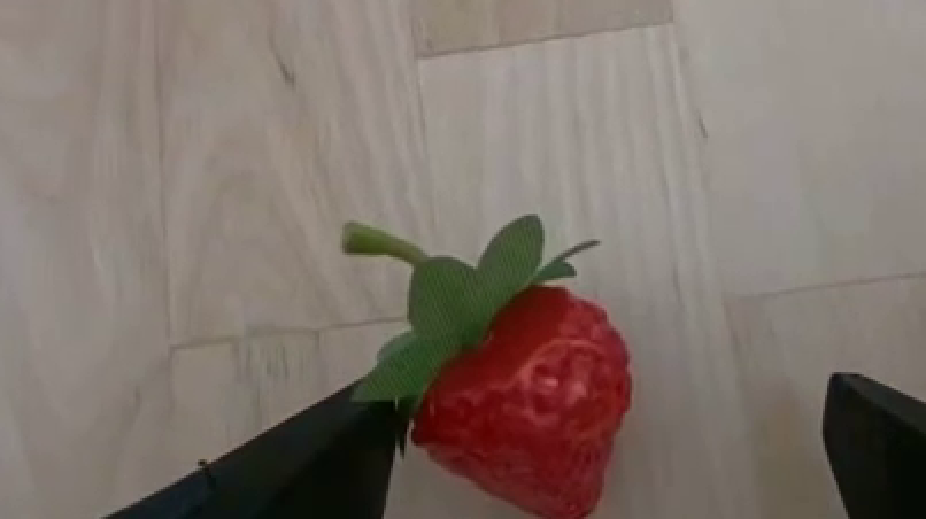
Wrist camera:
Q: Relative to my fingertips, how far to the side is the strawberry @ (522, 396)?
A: 12 millimeters left
